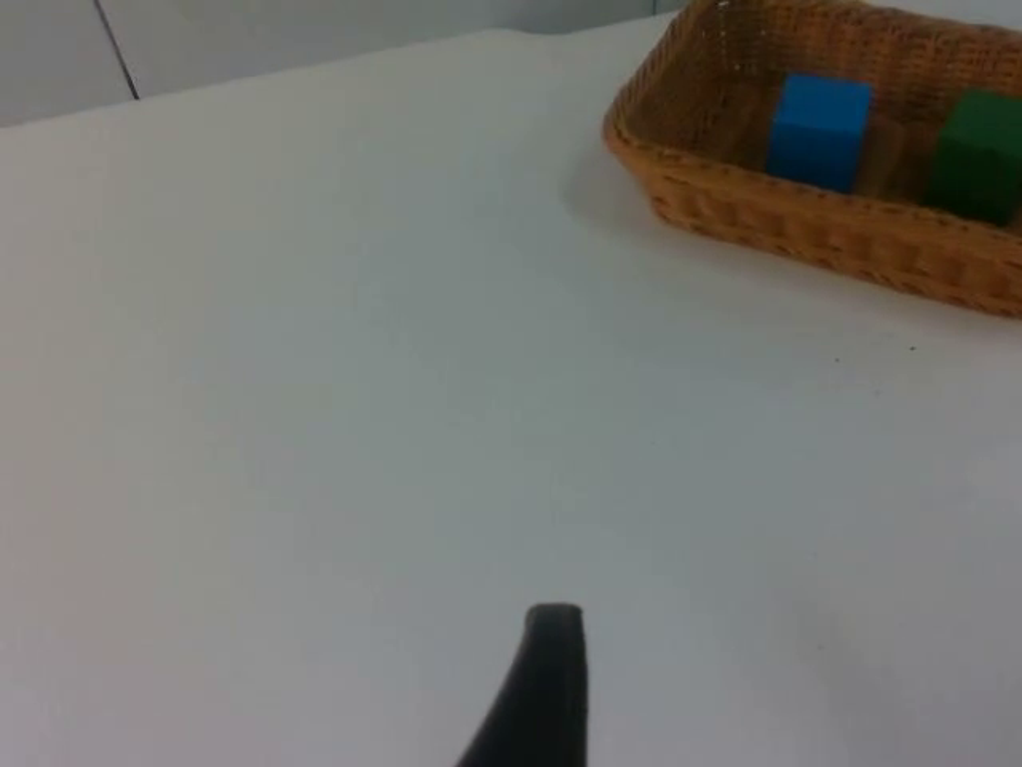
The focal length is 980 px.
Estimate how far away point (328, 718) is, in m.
0.41
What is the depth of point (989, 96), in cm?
54.7
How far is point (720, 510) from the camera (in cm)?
46.0
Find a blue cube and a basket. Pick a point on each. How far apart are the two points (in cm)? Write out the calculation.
Blue cube: at (818, 130), depth ≈ 54.0 cm
Basket: at (799, 224), depth ≈ 53.0 cm
Offset across the image ≈ 5.5 cm
Depth offset = 54.0 - 53.0 = 1.0 cm
Distance = sqrt(offset across the image^2 + depth offset^2) = sqrt(5.5^2 + 1.0^2) = 5.6 cm
